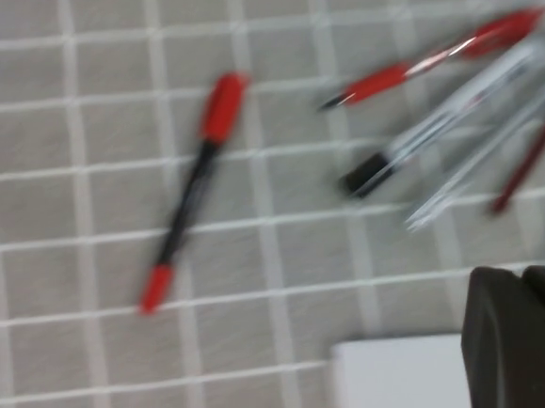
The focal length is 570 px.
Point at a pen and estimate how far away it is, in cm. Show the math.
Location: (509, 29)
Opposite edges: (322, 109), (541, 16)
Size in the image = sqrt((541 - 322)^2 + (109 - 16)^2) = 238 px
Physical size: about 14.3 cm
Distance from the camera = focal length * physical size / size in the image = 570 * 14.3 / 238 = 34.2 cm
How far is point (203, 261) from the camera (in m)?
0.307
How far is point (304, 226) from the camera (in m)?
0.311
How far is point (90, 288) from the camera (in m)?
0.303
